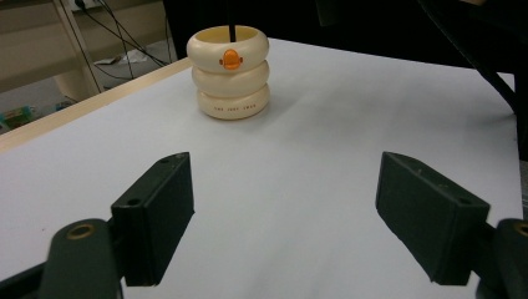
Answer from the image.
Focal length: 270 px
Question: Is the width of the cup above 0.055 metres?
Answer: Yes.

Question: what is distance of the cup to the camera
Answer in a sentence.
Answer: I'd estimate 0.304 metres.

